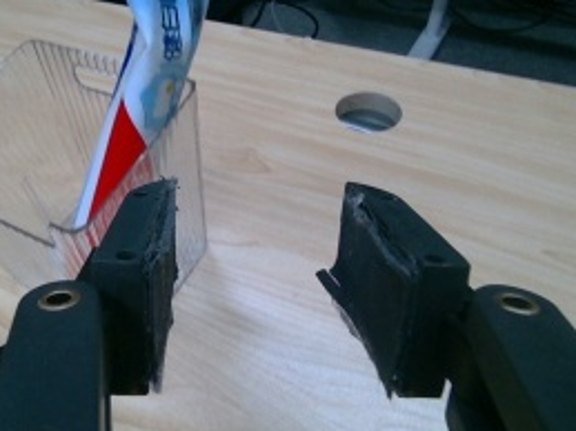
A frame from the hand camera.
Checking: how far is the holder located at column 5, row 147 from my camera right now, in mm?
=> approximately 244mm
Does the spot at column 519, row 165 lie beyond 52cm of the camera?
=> nope
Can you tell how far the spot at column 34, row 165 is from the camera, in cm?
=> approximately 26.6cm
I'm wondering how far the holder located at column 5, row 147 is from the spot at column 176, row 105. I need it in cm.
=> approximately 11.6cm
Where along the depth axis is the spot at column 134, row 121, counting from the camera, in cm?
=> approximately 18.7cm
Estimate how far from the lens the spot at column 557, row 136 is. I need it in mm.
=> approximately 365mm
